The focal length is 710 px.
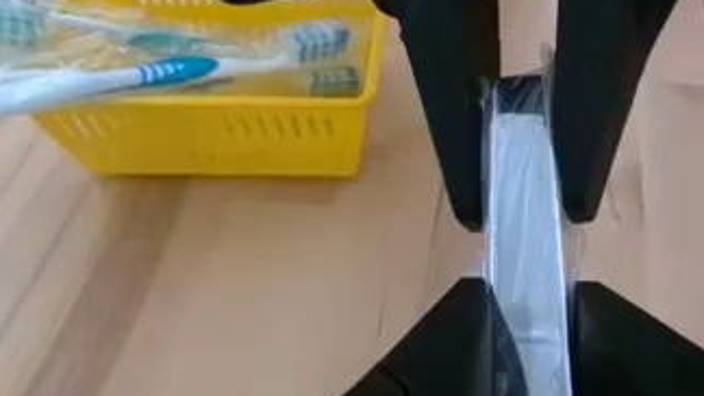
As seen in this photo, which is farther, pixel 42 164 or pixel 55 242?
pixel 42 164

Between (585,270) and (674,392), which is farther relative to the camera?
(585,270)

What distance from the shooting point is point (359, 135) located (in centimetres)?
30.2

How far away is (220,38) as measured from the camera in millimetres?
324

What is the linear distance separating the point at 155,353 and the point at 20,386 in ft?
0.15

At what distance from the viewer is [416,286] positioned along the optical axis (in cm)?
28.6

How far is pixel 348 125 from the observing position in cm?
29.7

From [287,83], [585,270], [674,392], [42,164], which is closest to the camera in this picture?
[674,392]

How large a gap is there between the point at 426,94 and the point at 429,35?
1.1 centimetres

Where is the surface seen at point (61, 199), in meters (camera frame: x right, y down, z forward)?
(-0.127, 0.000, 0.339)

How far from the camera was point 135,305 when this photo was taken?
0.971 ft

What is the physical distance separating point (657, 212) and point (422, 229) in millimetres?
104

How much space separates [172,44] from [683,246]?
233 millimetres

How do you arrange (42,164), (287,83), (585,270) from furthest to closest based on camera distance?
(42,164), (287,83), (585,270)

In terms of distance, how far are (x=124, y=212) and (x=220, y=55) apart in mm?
81

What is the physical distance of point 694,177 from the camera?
30.6 cm

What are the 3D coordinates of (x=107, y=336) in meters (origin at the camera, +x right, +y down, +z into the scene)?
(-0.092, 0.053, 0.288)

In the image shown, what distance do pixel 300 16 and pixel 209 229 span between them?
11.4 centimetres

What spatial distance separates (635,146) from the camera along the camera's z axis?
32.2 cm

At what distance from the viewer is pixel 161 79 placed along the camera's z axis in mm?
301

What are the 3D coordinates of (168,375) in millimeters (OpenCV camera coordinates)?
(-66, 65, 273)

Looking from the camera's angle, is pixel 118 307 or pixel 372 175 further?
pixel 372 175

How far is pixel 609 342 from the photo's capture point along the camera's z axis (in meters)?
0.08
